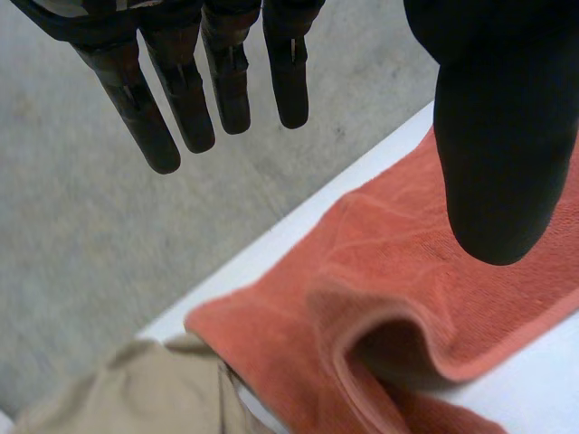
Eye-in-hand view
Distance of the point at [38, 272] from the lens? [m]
0.574 m
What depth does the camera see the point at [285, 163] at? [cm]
72.7 cm
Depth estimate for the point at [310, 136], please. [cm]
74.4 cm
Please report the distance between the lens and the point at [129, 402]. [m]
0.297 m
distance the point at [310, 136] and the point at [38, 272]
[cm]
55.1 cm
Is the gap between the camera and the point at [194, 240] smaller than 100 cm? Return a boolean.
true
